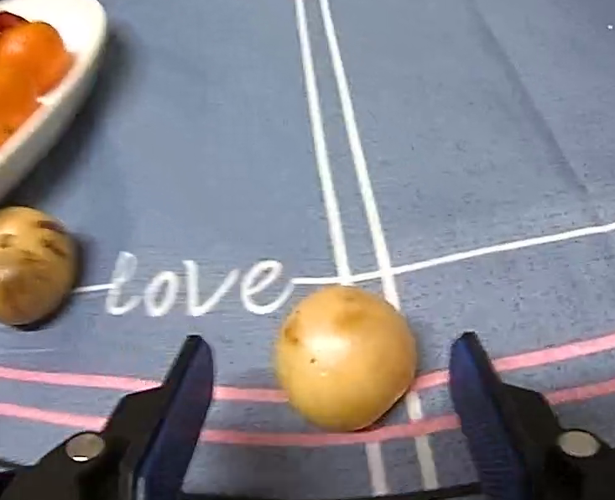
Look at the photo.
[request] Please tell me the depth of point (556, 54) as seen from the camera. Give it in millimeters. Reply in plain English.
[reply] Point (556, 54) lies at roughly 206 mm from the camera.
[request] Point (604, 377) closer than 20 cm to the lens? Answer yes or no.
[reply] Yes
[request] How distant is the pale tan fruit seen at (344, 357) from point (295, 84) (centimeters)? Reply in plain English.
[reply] As the crow flies, point (295, 84) to the pale tan fruit seen at (344, 357) is 14.2 cm.
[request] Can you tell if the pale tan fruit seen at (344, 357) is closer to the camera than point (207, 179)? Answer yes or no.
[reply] Yes
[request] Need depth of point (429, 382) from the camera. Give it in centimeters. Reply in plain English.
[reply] Point (429, 382) has a depth from the camera of 13.8 cm.
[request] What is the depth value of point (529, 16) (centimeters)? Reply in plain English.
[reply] From the lens, point (529, 16) is about 22.7 cm away.
